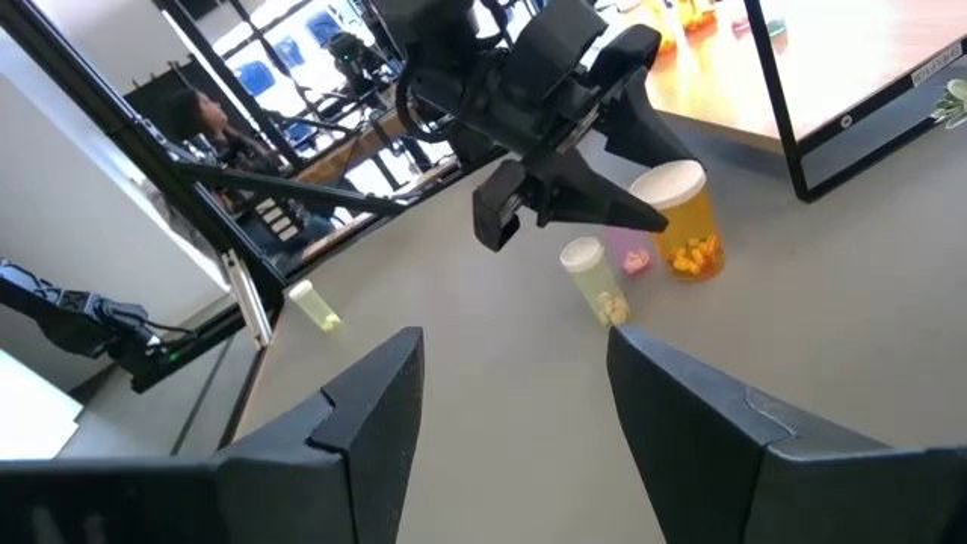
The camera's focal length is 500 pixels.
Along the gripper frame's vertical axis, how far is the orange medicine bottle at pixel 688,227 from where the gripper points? Down 21 millimeters
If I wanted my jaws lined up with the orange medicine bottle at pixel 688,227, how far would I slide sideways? Right 111 millimeters
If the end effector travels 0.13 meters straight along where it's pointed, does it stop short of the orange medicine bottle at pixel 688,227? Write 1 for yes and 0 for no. 1
